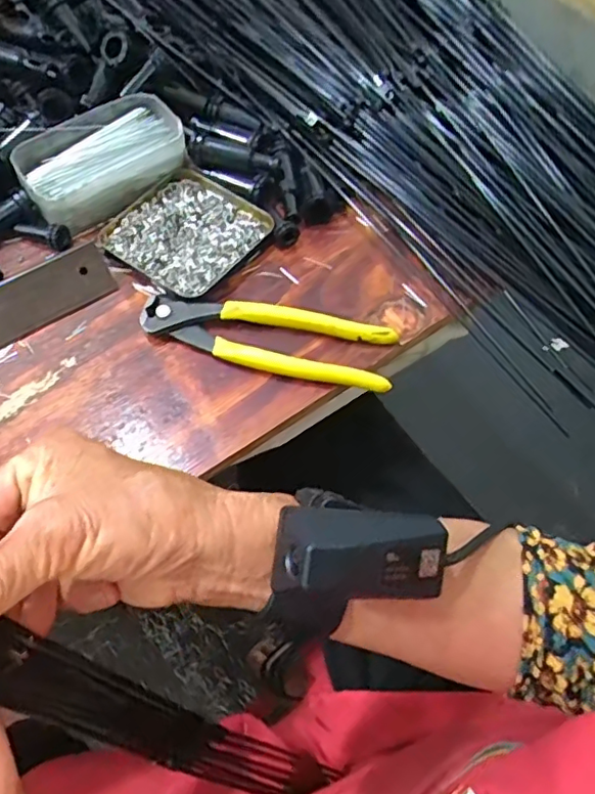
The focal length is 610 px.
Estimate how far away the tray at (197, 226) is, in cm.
44.0
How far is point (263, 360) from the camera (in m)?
0.393
